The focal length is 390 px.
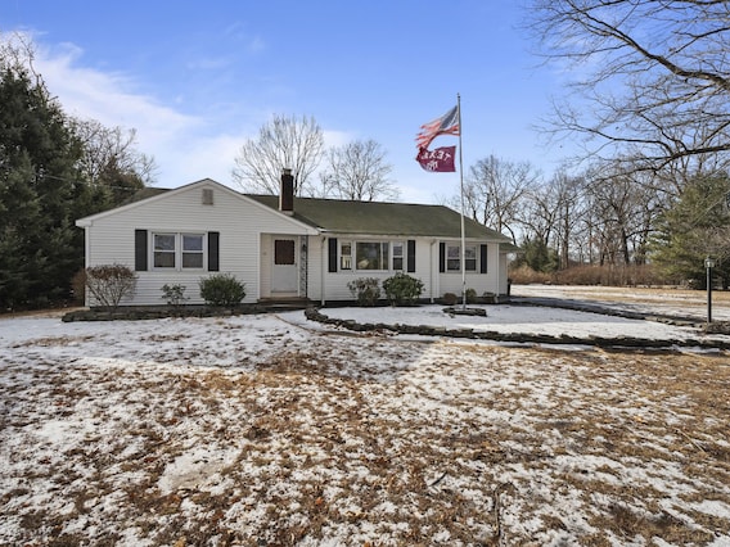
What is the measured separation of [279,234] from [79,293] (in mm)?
6410

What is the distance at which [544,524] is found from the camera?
2.62 metres

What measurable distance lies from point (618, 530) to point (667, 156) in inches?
320

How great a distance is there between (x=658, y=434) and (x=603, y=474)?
1.27 metres

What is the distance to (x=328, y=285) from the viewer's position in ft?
47.6

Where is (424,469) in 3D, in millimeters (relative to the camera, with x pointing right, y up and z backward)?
(487, -1607, -3245)

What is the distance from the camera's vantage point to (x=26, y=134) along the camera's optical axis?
14707mm

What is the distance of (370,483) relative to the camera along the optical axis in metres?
3.03

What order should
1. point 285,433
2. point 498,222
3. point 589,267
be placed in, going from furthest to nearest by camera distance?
point 498,222
point 589,267
point 285,433

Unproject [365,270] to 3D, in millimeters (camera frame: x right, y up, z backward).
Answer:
(10, 126, -15074)

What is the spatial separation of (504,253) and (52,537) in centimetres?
1801

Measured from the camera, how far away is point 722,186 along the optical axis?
8.26 meters

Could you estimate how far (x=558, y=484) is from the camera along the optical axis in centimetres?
308

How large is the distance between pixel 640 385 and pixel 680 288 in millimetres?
27876

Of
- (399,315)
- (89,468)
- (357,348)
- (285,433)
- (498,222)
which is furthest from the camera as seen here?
(498,222)

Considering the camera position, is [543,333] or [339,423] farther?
[543,333]

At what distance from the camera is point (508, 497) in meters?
2.90

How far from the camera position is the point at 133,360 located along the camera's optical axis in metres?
6.25

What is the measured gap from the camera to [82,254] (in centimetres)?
1538

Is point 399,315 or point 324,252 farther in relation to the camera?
point 324,252

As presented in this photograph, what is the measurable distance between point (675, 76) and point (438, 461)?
8.13 metres

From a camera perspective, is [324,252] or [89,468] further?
[324,252]

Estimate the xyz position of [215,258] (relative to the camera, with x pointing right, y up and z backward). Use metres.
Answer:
(-4.96, 0.49, -12.92)
